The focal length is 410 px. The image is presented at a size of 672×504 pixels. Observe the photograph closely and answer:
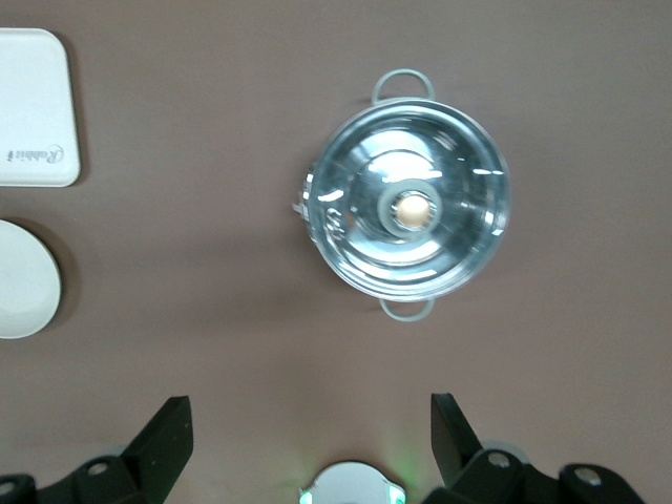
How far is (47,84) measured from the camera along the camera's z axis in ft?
1.92

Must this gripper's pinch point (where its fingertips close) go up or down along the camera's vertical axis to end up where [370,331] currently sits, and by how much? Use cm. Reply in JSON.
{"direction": "down", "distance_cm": 6.8}

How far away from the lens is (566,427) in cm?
70.0

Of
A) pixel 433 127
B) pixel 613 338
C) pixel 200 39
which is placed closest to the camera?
pixel 433 127

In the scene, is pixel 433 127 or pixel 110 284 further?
pixel 110 284

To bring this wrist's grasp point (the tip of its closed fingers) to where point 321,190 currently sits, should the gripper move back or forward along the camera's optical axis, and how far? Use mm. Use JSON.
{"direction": "forward", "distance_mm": 360}

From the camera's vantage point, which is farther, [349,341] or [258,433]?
[258,433]

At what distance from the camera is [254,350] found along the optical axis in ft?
2.23

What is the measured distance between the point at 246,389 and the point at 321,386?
130 mm

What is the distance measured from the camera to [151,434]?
0.395 ft

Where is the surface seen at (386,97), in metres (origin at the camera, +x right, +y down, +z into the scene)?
(0.070, -0.226, 0.586)

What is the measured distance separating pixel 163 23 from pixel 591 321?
795 millimetres

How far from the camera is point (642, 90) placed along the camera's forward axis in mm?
574

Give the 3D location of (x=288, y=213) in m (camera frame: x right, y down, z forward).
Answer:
(-0.078, -0.062, 0.627)

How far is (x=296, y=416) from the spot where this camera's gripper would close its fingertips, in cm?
59.1

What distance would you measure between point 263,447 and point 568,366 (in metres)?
0.55

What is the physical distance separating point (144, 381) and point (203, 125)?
444 mm

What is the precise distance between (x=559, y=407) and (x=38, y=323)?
882mm

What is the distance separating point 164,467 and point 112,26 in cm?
65.0

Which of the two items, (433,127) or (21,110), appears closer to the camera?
(433,127)

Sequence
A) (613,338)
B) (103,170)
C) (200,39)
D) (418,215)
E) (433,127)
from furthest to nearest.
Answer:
(613,338), (103,170), (200,39), (433,127), (418,215)

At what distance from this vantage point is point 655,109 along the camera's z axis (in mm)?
579

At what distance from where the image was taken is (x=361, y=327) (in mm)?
667

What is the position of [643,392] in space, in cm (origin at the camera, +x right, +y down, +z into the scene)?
(51.5, 23.4, 68.0)

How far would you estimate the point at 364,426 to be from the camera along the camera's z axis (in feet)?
2.32

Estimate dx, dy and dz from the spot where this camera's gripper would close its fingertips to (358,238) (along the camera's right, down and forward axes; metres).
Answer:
(0.039, -0.081, 0.414)

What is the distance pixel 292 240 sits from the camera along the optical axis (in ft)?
2.09
